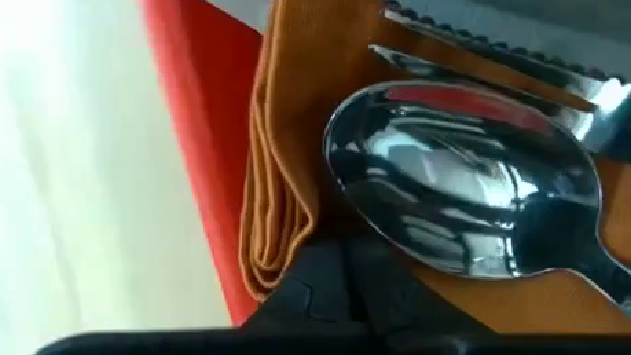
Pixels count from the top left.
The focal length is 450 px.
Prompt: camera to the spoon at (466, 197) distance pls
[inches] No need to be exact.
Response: 4 in

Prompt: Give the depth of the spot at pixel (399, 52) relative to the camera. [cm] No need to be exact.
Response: 10 cm

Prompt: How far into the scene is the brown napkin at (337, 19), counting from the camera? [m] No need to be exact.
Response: 0.10 m

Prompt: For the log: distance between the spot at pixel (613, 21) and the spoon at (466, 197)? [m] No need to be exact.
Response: 0.04 m

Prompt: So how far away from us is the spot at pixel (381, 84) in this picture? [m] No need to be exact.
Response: 0.10 m

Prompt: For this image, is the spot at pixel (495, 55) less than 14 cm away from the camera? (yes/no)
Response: yes

